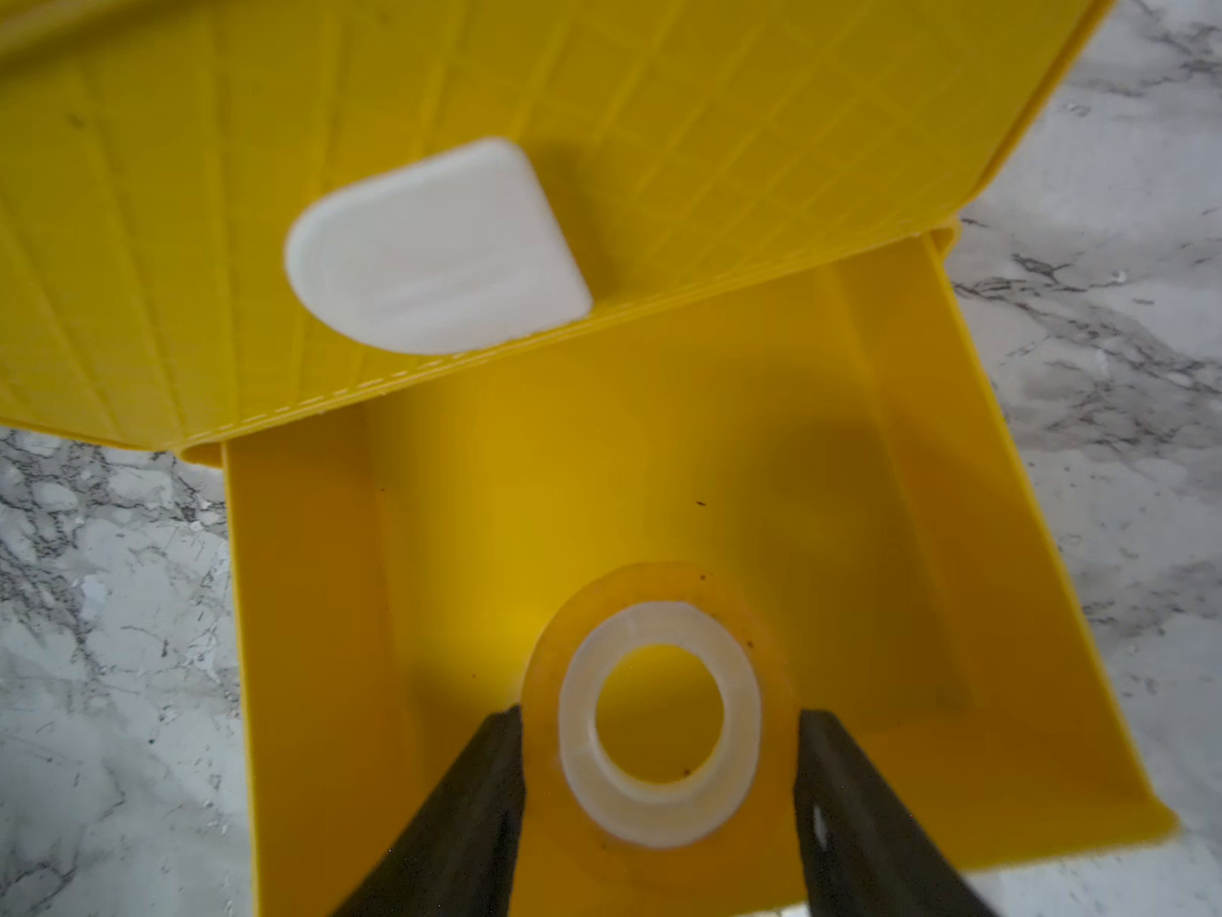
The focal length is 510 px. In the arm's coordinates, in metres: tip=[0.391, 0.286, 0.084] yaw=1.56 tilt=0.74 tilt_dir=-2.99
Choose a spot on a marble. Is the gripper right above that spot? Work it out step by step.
Marble: at (1165, 259)
Spot straight below the gripper: (681, 687)
Error right in the picture: about 0.161 m
Error up in the picture: about 0.128 m
Picture right, in the arm's axes = (cos(yaw), sin(yaw)) = (cos(1.56), sin(1.56)) = (0.011, 1.000)
Picture up, in the arm's axes = (-sin(yaw), cos(yaw)) = (-1.000, 0.011)
Move = error right * picture right + error up * picture up = 0.161 * (0.011, 1.000) + 0.128 * (-1.000, 0.011) = (-0.126, 0.162) m
New position = tip + move = (0.391, 0.286) + (-0.126, 0.162) = (0.265, 0.448) m
Length of the move = sqrt((-0.126)^2 + 0.162^2) = 0.205 m
Lined up (within 0.02 m)? 0.205 >= 0.02, so no
